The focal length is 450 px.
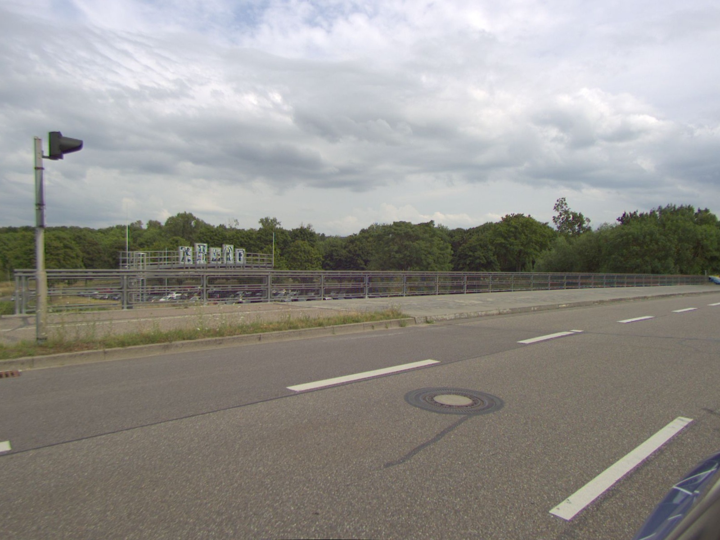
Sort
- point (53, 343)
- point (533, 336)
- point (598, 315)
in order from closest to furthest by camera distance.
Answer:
point (53, 343)
point (533, 336)
point (598, 315)

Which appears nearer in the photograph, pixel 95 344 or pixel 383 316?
pixel 95 344

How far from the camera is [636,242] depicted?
187ft

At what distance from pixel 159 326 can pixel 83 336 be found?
5.73 feet

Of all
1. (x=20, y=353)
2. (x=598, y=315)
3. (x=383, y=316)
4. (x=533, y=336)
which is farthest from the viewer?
(x=598, y=315)

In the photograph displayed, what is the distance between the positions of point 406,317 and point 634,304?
13.2 meters

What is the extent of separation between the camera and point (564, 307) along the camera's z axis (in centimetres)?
1848

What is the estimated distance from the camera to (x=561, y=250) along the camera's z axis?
226ft

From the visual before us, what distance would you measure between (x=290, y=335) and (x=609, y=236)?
60655mm

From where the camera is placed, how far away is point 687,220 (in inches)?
2046

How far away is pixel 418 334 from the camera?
10.6 metres

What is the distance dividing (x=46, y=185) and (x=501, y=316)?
41.2ft

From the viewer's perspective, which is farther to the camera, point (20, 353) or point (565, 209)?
point (565, 209)

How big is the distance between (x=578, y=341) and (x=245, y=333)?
6.94 meters

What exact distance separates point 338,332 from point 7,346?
6.39m

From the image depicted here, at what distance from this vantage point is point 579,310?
17.0 meters

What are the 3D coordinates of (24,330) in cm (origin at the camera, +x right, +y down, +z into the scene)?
(-634, 112, 801)

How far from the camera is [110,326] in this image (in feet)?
29.3

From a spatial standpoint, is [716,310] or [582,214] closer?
[716,310]

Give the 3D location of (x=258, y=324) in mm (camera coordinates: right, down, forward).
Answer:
(-2247, 1158, 9723)

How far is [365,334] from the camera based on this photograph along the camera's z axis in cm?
1043

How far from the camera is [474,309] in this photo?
14.8 m

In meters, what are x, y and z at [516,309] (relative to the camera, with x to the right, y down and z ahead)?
(5.56, 1.36, 16.48)
